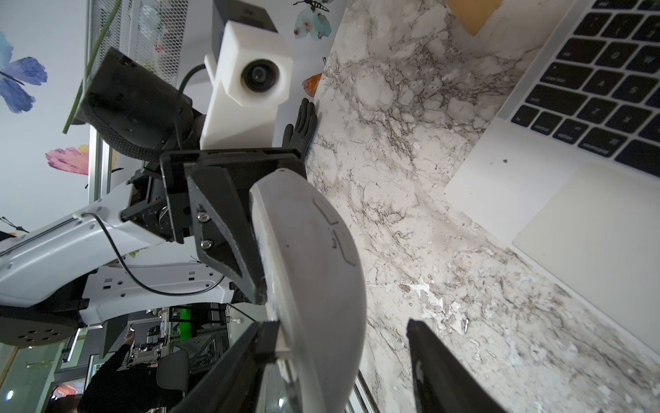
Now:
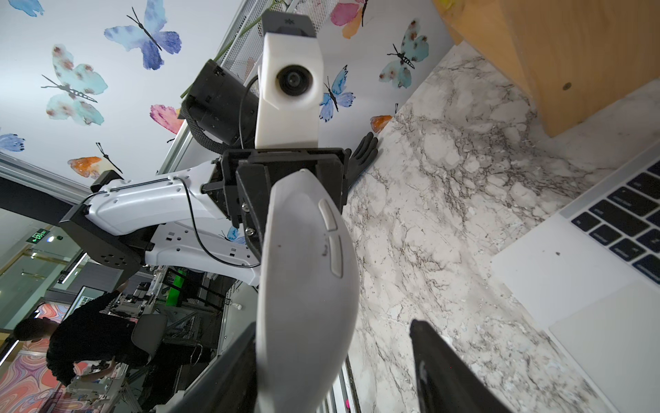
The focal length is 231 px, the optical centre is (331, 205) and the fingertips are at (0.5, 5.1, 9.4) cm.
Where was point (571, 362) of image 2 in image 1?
[540, 271]
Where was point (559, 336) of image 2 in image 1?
[523, 247]
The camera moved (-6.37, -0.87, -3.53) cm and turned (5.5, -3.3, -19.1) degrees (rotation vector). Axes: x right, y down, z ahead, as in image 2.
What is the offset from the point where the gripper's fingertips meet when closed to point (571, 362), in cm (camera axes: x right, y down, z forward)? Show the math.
Match in image 1: (540, 271)
Lens distortion: small
With the camera's turn undone = (540, 271) rotated by (-5.5, 3.3, 19.1) degrees = (535, 375)
Shift in x = 535 - 571 = -36 px
Pixels from centre = 535 - 331 = 204 px
Depth = (focal length · move right - pixels from centre · move ahead) / shift = (231 · (-6.37) - 204 · (-3.53)) / (-36) = (-1471.47 - (-720.12)) / (-36) = -751.35 / (-36) = 20.9 cm
Right of the camera ≈ 21.7 cm
Down from the camera ≈ 13.4 cm
From the fingertips = (right, down, depth) - fingertips = (21.7, 13.4, 20.9) - (0.5, 5.1, 9.4) = (21.2, 8.3, 11.5) cm
Between the fingers? no
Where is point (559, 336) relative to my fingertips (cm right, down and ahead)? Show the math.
Match in image 1: (523, 247)
Lens distortion: small
With the camera's turn undone = (523, 247) rotated by (-5.5, 3.3, 19.1) degrees = (523, 342)
Shift in x = 523 - 559 = -36 px
Pixels from centre = 523 - 331 = 192 px
Depth = (focal length · move right - pixels from centre · move ahead) / shift = (231 · (-6.37) - 192 · (-3.53)) / (-36) = (-1471.47 - (-677.76)) / (-36) = -793.71 / (-36) = 22.0 cm
Right of the camera ≈ 21.7 cm
Down from the camera ≈ 11.6 cm
From the fingertips = (right, down, depth) - fingertips = (21.7, 11.6, 22.0) - (0.5, 5.1, 9.4) = (21.2, 6.5, 12.6) cm
Between the fingers? no
